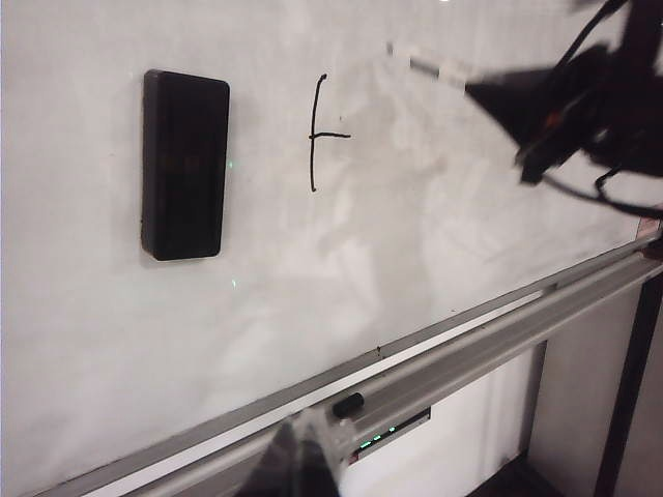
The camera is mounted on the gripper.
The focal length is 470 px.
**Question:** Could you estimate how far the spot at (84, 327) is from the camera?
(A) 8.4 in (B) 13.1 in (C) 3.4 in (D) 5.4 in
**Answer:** (B) 13.1 in

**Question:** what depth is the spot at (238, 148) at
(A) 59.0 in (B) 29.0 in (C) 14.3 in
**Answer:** (C) 14.3 in

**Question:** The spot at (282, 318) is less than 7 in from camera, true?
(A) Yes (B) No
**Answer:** (B) No

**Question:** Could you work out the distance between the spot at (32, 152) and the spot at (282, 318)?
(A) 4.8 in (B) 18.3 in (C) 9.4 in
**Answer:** (C) 9.4 in

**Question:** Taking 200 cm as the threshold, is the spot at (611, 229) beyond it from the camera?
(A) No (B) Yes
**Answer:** (A) No

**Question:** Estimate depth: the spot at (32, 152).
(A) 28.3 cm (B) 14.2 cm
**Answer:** (A) 28.3 cm

